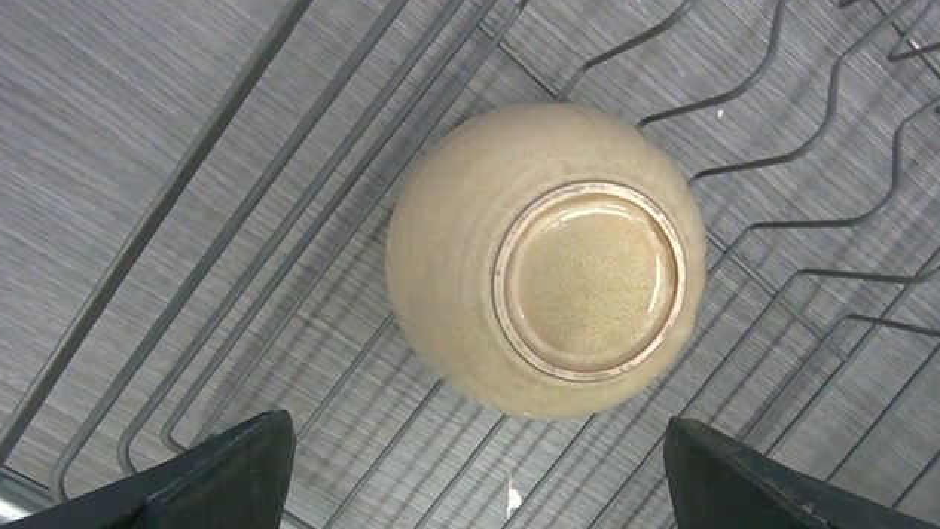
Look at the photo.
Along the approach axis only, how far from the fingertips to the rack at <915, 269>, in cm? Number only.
13.6
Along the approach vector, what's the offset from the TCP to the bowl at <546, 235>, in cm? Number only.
5.8
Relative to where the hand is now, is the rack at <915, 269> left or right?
right
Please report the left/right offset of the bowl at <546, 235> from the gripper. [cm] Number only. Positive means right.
+2.0
